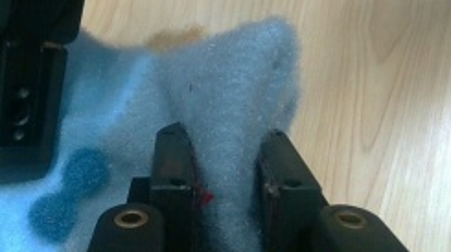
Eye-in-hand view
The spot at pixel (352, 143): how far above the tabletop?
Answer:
It's 0 inches up.
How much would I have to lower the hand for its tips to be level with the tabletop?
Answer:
I'd estimate 5 inches.
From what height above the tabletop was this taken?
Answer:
The camera is at 9 inches.
